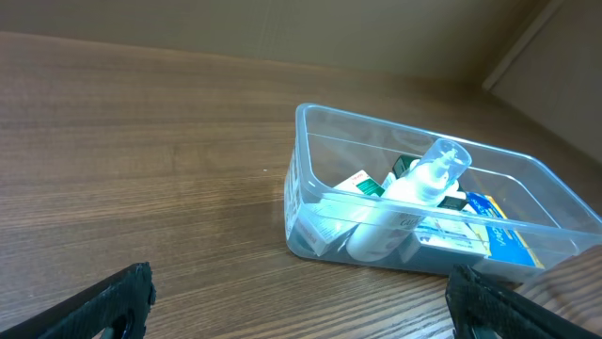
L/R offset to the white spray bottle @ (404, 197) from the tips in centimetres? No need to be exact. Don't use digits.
Nine centimetres right

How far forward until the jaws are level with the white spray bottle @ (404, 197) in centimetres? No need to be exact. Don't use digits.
Fifteen centimetres

